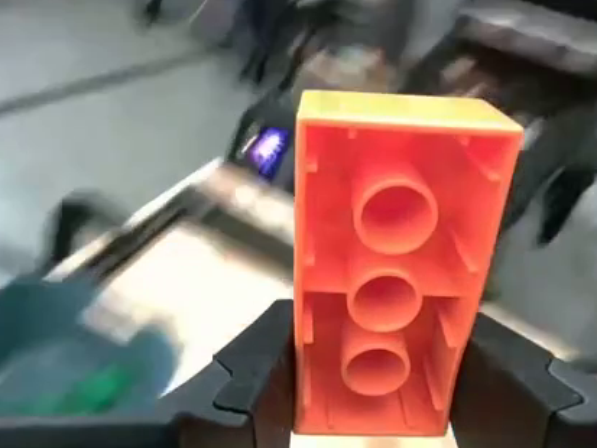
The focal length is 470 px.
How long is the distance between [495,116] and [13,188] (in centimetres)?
216.9

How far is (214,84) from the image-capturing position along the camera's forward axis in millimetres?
3875

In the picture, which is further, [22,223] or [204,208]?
[22,223]

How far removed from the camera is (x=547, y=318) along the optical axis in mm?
2541

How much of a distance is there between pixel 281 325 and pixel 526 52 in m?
0.145

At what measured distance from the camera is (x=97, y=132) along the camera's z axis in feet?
8.246

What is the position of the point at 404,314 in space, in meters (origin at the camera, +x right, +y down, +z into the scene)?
(0.018, 0.016, 0.080)

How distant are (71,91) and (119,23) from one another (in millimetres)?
1662

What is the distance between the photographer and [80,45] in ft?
11.136

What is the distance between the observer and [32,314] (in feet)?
1.271

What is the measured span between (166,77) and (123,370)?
351.1cm

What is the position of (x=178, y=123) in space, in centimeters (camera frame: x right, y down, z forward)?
(-74.8, -62.7, 300.0)

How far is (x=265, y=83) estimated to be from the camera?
148.83 inches

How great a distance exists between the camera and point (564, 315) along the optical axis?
2645 millimetres

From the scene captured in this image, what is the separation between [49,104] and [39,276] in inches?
99.69

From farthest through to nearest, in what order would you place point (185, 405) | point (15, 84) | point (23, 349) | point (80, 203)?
point (15, 84)
point (80, 203)
point (23, 349)
point (185, 405)

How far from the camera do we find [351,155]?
0.075 metres

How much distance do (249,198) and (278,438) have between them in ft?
2.303

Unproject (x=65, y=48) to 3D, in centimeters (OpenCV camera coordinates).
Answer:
(-156.6, -118.2, 326.3)

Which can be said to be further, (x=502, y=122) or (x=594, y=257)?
(x=594, y=257)

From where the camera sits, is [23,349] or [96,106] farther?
[96,106]

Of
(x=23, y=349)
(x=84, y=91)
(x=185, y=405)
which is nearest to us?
(x=185, y=405)

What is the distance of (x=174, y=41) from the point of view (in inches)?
167.92
